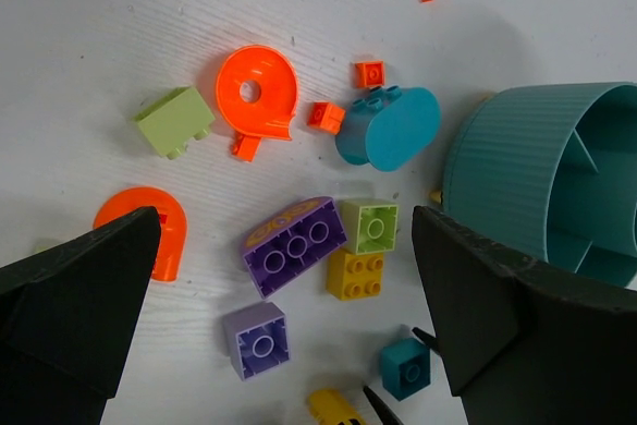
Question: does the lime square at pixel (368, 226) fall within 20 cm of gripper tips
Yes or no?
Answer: yes

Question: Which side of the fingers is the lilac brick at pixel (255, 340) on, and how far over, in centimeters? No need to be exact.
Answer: It's 2 cm left.

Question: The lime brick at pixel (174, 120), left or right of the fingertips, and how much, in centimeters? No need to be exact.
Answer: Probably 5 cm left.

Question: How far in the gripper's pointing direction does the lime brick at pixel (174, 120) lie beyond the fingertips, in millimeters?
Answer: Around 58 mm to go.

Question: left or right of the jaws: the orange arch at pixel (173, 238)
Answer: From what I can see, left.

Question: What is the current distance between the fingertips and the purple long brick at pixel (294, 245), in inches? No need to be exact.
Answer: Roughly 4 in.

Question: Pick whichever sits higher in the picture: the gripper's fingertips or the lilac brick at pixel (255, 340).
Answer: In the picture, the gripper's fingertips appear higher than the lilac brick at pixel (255, 340).

